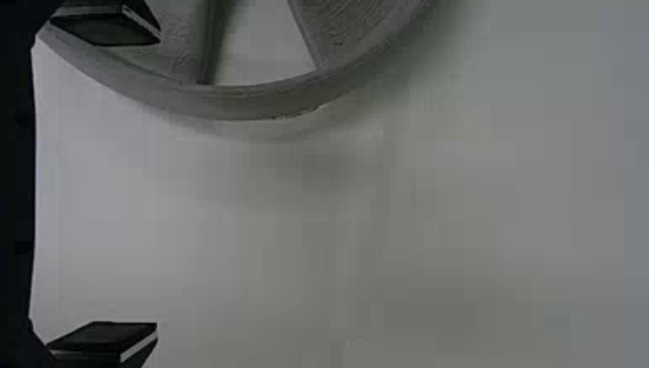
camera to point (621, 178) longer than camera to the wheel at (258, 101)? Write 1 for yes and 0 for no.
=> 1
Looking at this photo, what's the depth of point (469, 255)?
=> Close to 24.9 cm.
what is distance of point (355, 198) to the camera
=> Point (355, 198) sits about 24.8 cm away.
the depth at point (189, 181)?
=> I'd say 24.4 cm.
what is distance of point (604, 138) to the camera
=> 25.5 cm or so.
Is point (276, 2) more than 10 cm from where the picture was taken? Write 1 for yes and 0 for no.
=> 1
